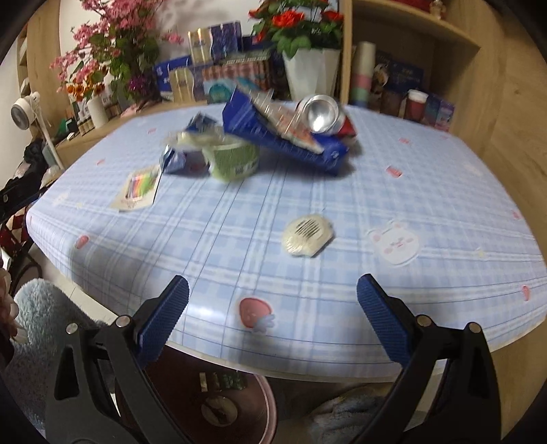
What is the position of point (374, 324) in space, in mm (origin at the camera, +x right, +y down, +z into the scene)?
(49, 51, 85)

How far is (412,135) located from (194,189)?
0.480 m

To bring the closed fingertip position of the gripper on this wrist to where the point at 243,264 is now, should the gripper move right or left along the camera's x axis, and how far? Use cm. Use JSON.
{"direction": "left", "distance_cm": 2.7}

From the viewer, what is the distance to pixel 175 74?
0.658 meters

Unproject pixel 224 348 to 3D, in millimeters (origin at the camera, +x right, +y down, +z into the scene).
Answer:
(-38, 99, 136)

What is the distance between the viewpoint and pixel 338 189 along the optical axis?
0.247 m

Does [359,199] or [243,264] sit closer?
[243,264]

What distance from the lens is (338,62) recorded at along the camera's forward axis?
18.29 inches

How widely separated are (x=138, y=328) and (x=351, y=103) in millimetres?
660

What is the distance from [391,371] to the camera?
0.366ft

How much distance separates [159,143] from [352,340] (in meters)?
0.470

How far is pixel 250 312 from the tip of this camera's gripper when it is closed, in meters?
0.044

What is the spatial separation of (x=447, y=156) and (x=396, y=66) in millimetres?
498

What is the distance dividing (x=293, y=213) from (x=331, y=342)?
13.2 cm

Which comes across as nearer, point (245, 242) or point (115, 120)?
point (245, 242)

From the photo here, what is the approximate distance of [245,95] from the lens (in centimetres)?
18.9

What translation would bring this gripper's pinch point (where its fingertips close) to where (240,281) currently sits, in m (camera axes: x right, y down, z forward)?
(-0.029, 0.015, 0.039)

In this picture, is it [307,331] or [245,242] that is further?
[245,242]

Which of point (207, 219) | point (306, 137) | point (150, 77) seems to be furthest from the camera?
point (150, 77)

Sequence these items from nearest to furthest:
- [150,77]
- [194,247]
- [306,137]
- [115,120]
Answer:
[194,247], [306,137], [150,77], [115,120]

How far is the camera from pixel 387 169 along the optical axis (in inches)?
10.98

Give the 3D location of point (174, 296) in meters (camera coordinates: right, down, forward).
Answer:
(-0.050, 0.039, 0.093)

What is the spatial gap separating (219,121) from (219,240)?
347 millimetres

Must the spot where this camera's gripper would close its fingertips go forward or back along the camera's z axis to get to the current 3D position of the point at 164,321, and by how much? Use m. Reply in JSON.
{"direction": "back", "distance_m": 0.051}

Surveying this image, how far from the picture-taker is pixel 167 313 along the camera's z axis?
8.3 cm

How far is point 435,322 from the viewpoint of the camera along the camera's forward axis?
124mm

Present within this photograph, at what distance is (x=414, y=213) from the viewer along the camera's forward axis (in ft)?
0.700
